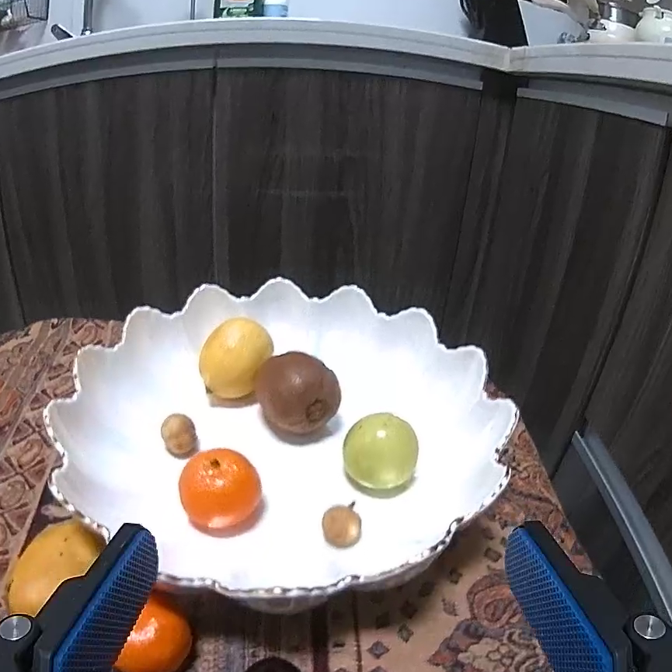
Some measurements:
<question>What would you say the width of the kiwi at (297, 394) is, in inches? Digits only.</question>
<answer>2.3</answer>
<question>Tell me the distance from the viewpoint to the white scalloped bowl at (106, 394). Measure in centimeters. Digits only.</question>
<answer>30.4</answer>
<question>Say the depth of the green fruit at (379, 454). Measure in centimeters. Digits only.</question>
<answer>28.2</answer>
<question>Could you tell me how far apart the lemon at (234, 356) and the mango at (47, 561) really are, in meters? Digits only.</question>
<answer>0.189</answer>
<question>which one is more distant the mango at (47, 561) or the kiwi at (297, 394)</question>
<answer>kiwi</answer>
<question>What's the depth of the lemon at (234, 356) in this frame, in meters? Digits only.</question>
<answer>0.336</answer>
